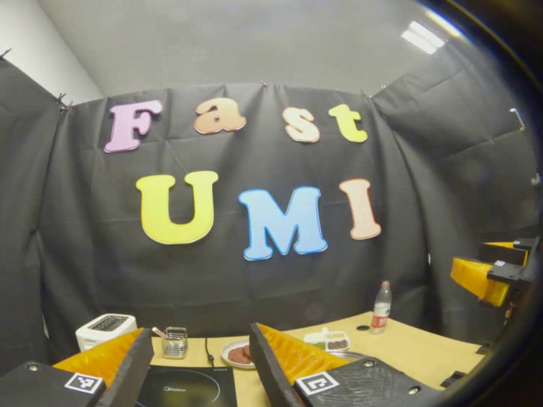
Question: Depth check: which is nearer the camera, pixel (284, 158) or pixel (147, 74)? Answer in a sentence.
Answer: That's pixel (284, 158).

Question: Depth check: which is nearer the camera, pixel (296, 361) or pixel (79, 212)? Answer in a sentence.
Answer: That's pixel (296, 361).

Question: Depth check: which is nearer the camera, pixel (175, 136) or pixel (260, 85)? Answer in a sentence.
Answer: That's pixel (175, 136).

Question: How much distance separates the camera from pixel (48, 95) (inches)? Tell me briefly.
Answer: About 28.5 inches.

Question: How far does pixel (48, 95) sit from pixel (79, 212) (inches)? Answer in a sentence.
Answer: That's roughly 36.4 inches.

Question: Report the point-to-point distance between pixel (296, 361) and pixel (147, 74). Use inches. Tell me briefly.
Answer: Close to 101.4 inches.

